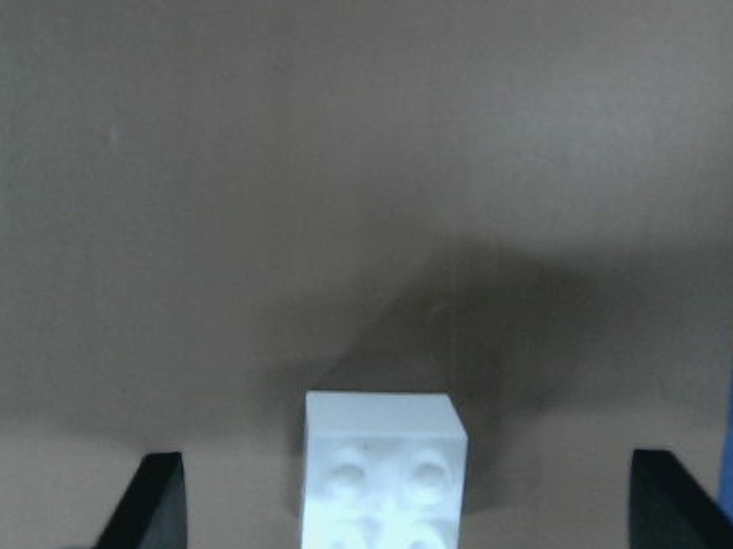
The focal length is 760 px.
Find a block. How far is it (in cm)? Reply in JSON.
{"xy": [383, 451], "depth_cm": 14.7}
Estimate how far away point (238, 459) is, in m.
0.165
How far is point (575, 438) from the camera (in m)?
0.172
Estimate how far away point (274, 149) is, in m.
0.154
